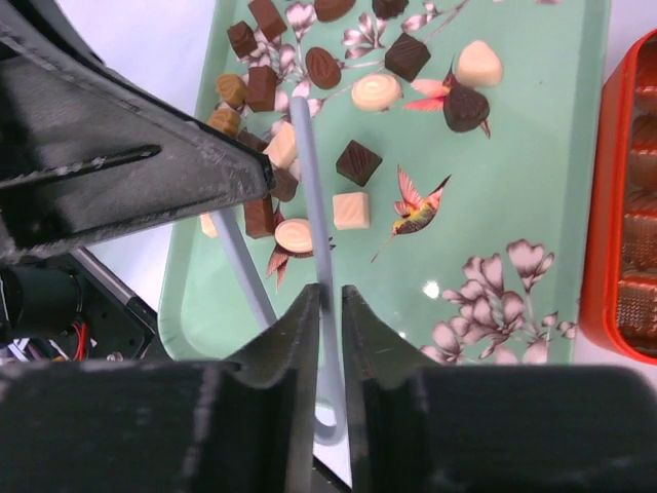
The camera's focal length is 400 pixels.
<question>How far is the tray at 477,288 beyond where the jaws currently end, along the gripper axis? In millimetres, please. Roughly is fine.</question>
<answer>72 mm</answer>
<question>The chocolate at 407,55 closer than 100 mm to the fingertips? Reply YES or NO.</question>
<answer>NO</answer>
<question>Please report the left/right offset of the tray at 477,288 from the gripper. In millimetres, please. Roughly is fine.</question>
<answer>right: 101 mm</answer>
